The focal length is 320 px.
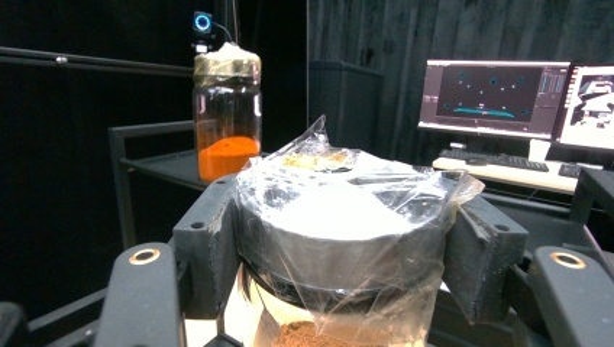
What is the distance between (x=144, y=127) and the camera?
326 mm

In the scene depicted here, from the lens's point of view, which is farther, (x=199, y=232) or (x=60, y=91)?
(x=60, y=91)

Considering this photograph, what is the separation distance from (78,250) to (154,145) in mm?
462

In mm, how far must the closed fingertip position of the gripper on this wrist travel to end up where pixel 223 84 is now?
166

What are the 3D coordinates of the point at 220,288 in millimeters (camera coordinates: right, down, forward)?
(-21, 28, 76)

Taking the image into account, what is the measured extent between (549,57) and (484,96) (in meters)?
0.38

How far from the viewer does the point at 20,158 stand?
35.95 inches

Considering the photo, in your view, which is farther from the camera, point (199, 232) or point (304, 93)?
point (304, 93)

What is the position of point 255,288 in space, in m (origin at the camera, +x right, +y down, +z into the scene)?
(-0.013, 0.029, 0.080)

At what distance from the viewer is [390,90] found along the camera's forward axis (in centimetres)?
213.0

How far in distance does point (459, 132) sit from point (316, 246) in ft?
6.26

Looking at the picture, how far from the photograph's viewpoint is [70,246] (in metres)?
1.07

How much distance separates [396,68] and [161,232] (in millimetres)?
1715

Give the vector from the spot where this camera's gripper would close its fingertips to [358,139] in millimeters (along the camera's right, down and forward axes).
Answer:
(309, -218, 1844)

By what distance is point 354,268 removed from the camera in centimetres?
6.8

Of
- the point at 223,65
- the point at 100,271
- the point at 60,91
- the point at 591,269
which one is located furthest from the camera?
the point at 100,271

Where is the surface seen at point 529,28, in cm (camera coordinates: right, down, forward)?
(118.2, -77.5, 166.2)

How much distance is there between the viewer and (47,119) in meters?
0.95

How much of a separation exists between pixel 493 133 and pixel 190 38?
1574mm

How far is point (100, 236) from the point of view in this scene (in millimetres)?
1150

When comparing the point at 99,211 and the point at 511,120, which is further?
the point at 511,120

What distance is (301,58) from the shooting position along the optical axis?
4.309 feet

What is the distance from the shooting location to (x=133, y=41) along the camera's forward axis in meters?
1.17

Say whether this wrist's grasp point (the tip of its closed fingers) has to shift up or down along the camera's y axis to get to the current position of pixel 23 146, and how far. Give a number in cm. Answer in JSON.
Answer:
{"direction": "up", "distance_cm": 8.5}

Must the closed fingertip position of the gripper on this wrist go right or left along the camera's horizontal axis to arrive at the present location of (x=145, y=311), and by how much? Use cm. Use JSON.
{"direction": "left", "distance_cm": 3.5}

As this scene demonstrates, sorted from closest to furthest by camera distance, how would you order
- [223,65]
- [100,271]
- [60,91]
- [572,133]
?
[223,65] < [60,91] < [100,271] < [572,133]

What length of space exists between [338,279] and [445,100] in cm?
191.1
